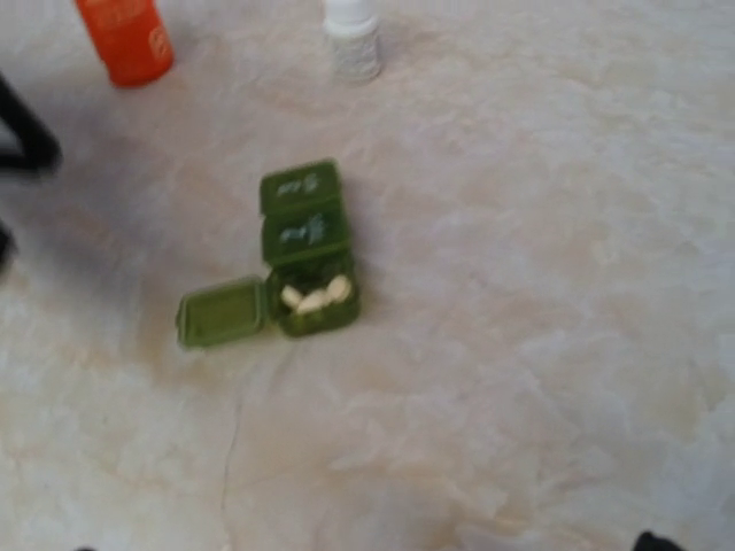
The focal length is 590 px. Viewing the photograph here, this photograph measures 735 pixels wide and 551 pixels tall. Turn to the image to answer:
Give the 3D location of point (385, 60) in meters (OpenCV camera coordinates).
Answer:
(0.016, -0.148, 0.388)

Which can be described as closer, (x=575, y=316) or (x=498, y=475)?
(x=498, y=475)

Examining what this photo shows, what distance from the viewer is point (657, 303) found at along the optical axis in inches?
10.12

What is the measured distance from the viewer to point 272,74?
0.392 metres

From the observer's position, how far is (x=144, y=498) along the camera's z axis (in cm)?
22.7

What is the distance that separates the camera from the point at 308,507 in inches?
8.66

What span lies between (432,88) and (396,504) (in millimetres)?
257

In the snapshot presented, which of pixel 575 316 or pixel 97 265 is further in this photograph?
pixel 97 265

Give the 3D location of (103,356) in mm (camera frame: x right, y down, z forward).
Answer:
(-126, 39, 270)

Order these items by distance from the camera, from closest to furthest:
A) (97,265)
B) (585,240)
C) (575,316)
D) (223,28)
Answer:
(575,316)
(585,240)
(97,265)
(223,28)

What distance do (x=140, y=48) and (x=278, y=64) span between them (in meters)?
0.099

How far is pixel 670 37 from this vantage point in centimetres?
38.3

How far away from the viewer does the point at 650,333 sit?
0.815ft

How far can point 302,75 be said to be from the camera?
38.7 centimetres

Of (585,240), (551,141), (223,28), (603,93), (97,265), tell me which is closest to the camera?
(585,240)

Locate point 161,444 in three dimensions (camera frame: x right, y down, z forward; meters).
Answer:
(-0.087, 0.073, 0.241)

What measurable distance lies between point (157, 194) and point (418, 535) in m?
0.237

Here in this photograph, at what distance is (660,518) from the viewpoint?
20.1 centimetres

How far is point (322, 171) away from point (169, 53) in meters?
0.205

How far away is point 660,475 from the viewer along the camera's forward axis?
211 mm

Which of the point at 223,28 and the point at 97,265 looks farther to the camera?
the point at 223,28

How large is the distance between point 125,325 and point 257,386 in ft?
0.263

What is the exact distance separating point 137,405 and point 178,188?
136 mm
